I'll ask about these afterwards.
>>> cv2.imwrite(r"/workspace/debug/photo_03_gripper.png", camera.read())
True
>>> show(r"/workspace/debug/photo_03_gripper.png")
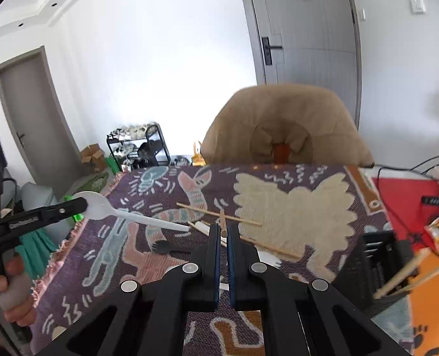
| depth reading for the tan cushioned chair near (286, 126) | 58.3 centimeters |
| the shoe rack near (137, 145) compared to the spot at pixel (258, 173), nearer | the spot at pixel (258, 173) |
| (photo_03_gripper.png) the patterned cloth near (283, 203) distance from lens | 37.0 centimeters |
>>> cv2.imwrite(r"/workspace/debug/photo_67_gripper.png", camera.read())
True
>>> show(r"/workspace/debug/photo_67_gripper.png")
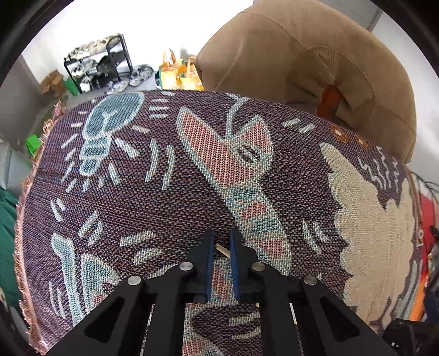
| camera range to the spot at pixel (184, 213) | 12.8 centimeters |
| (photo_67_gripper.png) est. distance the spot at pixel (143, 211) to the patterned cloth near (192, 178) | 4.9 centimeters |
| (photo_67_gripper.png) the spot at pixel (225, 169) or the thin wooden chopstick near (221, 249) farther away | the spot at pixel (225, 169) |
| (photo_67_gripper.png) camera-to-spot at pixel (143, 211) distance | 12.6 centimeters |
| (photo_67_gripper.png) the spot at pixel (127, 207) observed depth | 12.6 centimeters |
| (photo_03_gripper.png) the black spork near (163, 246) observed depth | 32.9 centimeters |
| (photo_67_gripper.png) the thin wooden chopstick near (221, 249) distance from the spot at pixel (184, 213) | 4.0 centimeters |
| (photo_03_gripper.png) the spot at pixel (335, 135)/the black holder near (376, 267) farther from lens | the spot at pixel (335, 135) |
